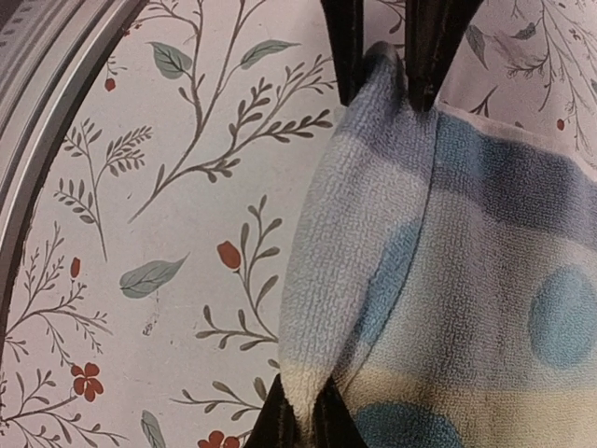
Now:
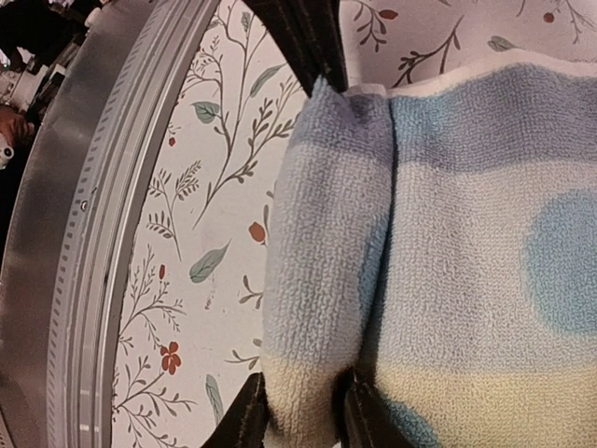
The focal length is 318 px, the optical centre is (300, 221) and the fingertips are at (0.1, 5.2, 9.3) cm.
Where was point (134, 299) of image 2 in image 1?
[30, 292]
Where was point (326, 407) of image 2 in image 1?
out of view
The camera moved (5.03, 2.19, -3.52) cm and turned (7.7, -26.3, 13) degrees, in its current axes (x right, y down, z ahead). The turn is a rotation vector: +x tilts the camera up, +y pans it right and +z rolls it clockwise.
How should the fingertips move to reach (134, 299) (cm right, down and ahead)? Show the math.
Match in image 1: (30, 292)
Lens distortion: too large to triangulate
Depth by eye: about 17.8 cm
Right of the camera: about -10.4 cm
Down from the camera: about 4.9 cm
Offset = (right, down, depth) - fingertips = (-10.4, 4.9, 17.8) - (0.1, 5.2, 9.3) = (-10.5, -0.3, 8.5) cm
Between the fingers? no
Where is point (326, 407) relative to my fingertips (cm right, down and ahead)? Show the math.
Match in image 1: out of view, so can't triangulate
Depth by eye: about 7.8 cm
Right of the camera: about 0.7 cm
Down from the camera: about 5.2 cm
Offset = (right, down, depth) - fingertips = (0.7, 5.2, 7.8) - (0.1, 5.2, 9.3) = (0.6, 0.0, -1.5) cm
Between the fingers? yes
